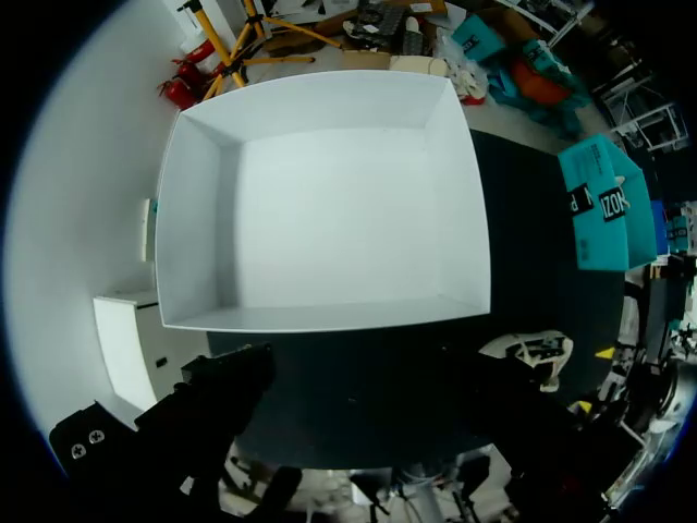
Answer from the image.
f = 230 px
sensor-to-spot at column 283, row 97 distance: 0.234m
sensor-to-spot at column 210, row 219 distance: 0.319m
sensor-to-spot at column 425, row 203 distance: 0.344m
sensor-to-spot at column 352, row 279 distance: 0.343m
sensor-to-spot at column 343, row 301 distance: 0.345m
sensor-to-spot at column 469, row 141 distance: 0.204m
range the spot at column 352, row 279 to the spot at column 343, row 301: 0.036m
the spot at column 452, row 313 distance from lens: 0.221m
